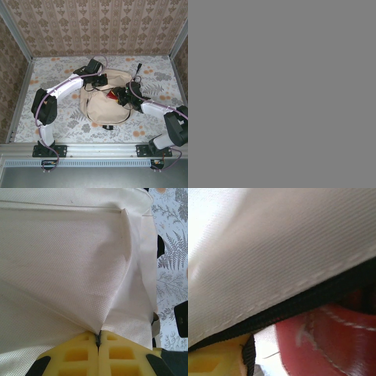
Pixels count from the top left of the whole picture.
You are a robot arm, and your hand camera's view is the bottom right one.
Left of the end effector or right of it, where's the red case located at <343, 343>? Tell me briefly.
Right, as far as I can tell.

